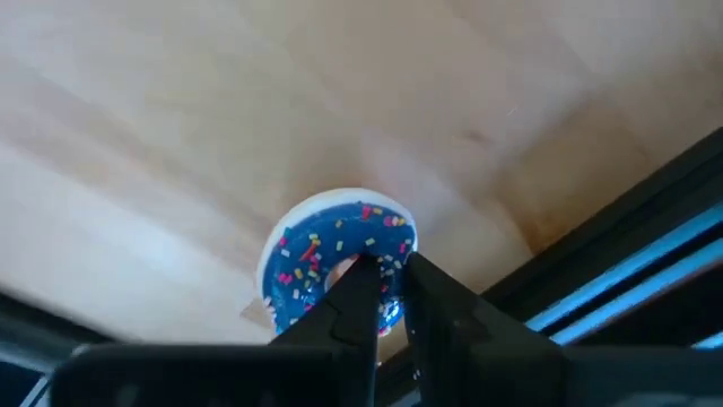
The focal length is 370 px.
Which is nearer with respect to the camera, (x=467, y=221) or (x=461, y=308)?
(x=461, y=308)

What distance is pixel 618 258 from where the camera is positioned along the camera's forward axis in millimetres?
116

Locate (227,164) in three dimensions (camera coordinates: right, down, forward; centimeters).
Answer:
(-4.1, -1.2, 11.5)

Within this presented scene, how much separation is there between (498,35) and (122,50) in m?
0.099

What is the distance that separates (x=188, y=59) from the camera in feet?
0.322

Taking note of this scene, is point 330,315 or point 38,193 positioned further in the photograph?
point 38,193

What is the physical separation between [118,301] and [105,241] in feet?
0.112

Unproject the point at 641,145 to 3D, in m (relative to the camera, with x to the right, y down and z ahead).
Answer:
(0.084, -0.017, 0.108)

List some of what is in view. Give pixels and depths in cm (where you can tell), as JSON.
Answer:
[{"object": "blue sprinkled donut", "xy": [329, 254], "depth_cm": 9.5}, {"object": "black frame rail", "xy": [633, 260]}]

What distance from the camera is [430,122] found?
106 mm

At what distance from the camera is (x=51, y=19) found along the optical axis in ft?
0.309

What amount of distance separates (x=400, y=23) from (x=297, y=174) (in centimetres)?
5.3

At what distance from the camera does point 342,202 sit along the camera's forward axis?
0.096 m

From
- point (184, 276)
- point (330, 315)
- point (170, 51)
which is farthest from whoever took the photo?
point (184, 276)

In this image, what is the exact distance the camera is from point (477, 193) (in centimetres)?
11.9

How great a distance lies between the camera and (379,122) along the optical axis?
0.348ft

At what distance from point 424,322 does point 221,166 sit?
0.252 feet

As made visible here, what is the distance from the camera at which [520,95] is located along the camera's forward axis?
0.330 feet
